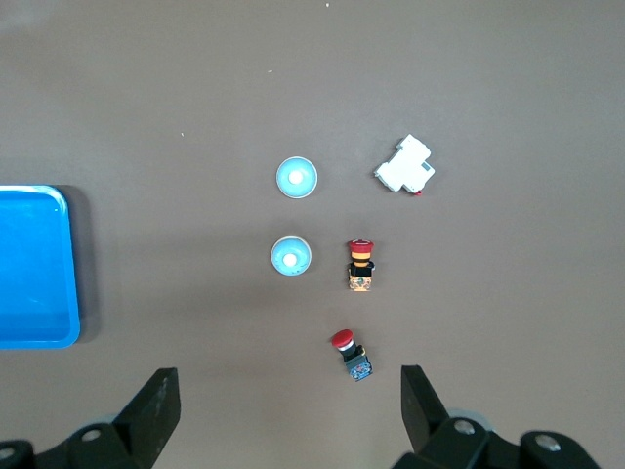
Q1. In this image, is pixel column 219, row 86 over 36 centimetres away from the camera?
A1. Yes

Q2. depth from camera for pixel column 379, row 440
Use a full sentence.
A2. The camera sees pixel column 379, row 440 at a depth of 65.8 centimetres.

Q3. What's the camera's distance to pixel column 68, row 153? Use a full sentence.
A3. The distance between the lens and pixel column 68, row 153 is 59.3 centimetres.

Q4. How far does pixel column 547, row 84 lie from the point of view of this shot? Use a full sentence.
A4. The distance between the camera and pixel column 547, row 84 comes out to 57.1 centimetres.

Q5. Check whether the distance from the camera to pixel column 326, row 109 is below 100 centimetres.
A5. Yes

Q6. Would you say pixel column 44, row 141 lies more than 30 centimetres from where the camera is?
A6. Yes

Q7. Find the depth of pixel column 262, row 67. Tell me briefly.
A7. Pixel column 262, row 67 is at a depth of 57.4 centimetres.

